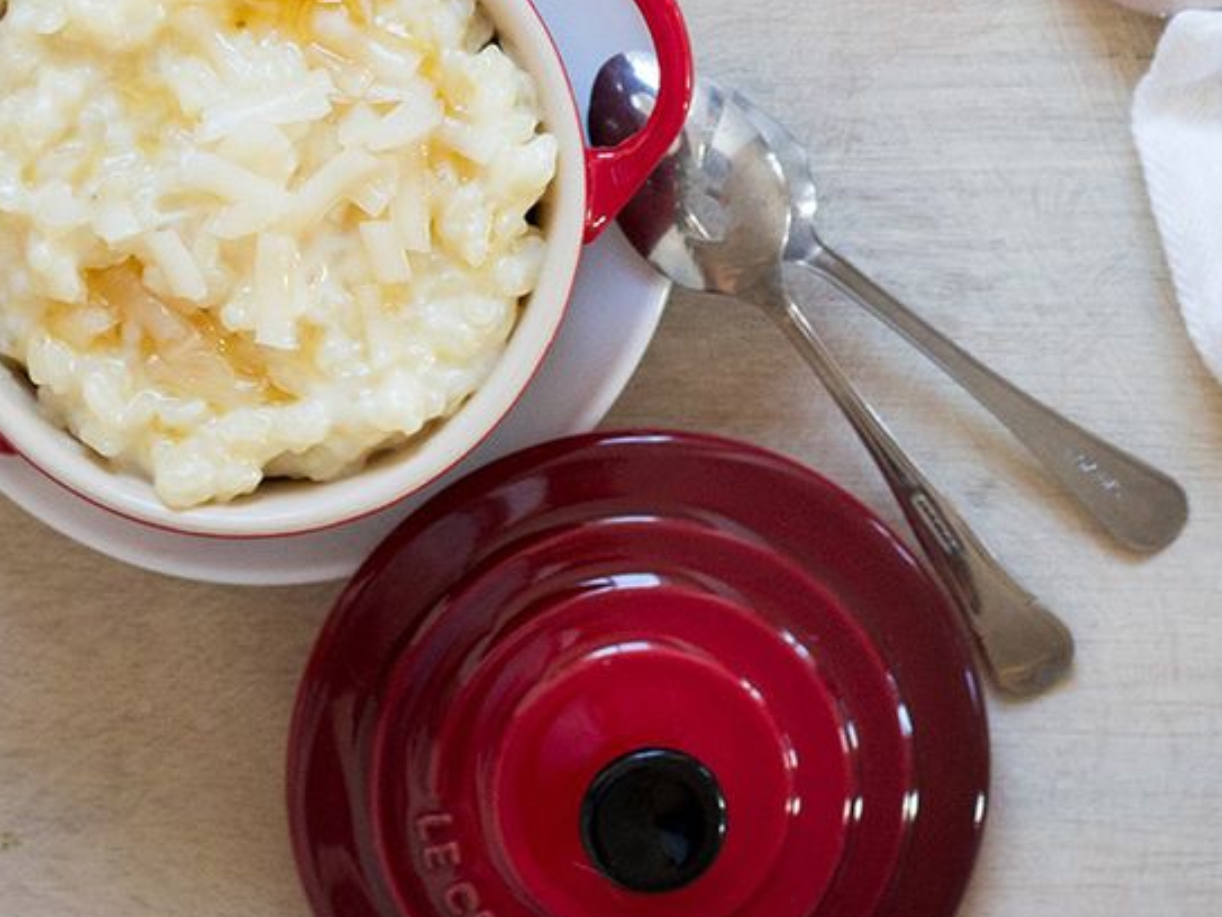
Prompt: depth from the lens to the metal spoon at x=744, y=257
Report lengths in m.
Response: 0.518 m

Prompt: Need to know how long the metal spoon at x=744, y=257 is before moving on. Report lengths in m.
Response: 0.123 m

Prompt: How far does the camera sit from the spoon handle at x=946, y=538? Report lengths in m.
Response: 0.527 m

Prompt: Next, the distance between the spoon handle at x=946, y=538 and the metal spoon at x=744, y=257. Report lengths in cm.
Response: 5.8 cm

